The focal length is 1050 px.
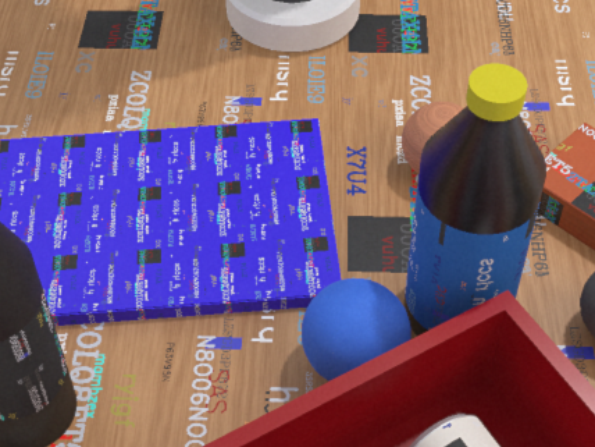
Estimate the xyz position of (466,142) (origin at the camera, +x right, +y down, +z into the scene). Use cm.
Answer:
(9.0, -4.3, 55.8)

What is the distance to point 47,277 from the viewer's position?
699 mm

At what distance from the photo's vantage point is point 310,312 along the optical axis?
24.87 inches

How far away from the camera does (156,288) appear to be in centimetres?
69.3

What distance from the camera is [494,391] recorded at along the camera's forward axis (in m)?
0.653

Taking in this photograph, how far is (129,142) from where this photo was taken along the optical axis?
0.778 m

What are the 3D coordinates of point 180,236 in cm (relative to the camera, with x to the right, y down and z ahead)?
(-8.1, 0.9, 72.1)

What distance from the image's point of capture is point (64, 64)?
85.2 cm

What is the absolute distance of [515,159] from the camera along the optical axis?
0.558 meters

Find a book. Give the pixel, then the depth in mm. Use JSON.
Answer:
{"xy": [171, 219], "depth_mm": 731}

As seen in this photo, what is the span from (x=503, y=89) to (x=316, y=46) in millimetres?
338

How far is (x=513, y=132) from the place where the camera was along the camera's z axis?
55.3 cm
